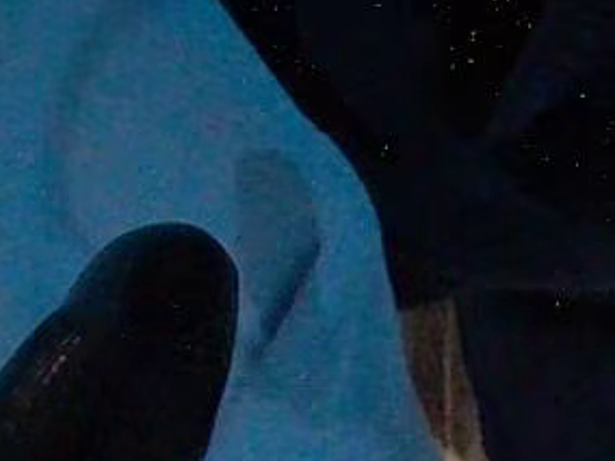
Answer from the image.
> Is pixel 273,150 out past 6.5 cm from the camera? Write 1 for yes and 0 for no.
1
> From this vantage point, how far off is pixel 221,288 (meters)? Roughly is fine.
0.10 m.
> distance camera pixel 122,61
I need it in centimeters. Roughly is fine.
14 cm.
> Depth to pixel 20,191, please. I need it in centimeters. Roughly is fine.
16 cm.
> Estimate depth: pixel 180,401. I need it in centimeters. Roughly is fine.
9 cm.
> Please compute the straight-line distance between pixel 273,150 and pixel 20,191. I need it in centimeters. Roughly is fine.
5 cm.
